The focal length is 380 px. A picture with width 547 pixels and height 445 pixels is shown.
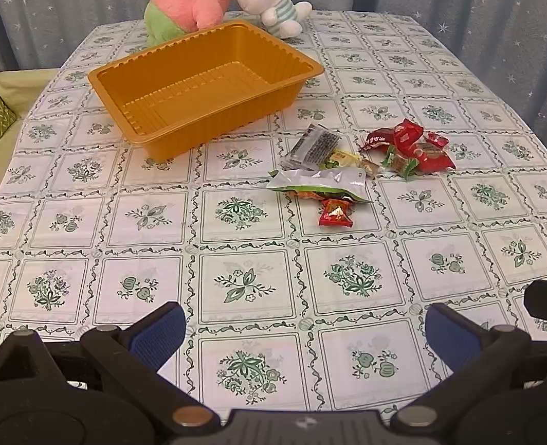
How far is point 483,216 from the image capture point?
39.7 centimetres

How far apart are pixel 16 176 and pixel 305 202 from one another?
39.0cm

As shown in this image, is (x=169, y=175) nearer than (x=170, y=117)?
Yes

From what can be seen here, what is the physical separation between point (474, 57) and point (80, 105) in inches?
39.25

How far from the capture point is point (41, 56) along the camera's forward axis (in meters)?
1.121

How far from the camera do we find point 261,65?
56.4 cm

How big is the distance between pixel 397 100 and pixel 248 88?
229mm

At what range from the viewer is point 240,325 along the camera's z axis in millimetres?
321

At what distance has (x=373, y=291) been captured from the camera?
340 millimetres

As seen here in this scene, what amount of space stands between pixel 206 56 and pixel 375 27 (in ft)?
1.363

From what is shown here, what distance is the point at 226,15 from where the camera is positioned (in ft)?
2.585

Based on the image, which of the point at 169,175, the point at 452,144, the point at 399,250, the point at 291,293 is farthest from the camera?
the point at 452,144

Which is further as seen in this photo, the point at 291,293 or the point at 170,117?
the point at 170,117

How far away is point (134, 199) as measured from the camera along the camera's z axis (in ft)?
1.357

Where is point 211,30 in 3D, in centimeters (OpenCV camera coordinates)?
(-10.4, -30.3, 55.2)

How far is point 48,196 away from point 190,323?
0.256 m

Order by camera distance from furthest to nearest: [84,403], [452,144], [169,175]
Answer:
1. [452,144]
2. [169,175]
3. [84,403]

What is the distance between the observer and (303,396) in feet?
0.920

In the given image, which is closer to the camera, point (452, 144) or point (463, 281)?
point (463, 281)

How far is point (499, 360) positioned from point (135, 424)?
0.251 ft

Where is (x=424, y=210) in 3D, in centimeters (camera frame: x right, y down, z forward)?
(16.8, -1.3, 40.4)

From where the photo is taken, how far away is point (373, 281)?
348 mm

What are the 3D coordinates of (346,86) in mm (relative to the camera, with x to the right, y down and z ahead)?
(112, -213, 567)
